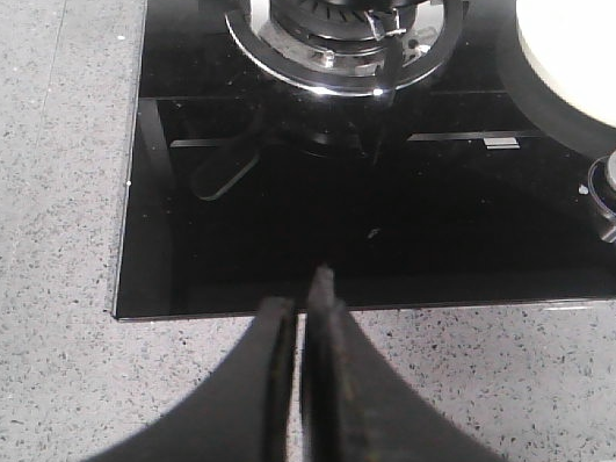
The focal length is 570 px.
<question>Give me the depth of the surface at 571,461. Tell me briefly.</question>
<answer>About 28.9cm from the camera.</answer>
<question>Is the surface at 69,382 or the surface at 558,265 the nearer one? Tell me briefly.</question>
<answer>The surface at 69,382, it seems.</answer>
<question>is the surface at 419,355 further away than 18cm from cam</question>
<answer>Yes</answer>
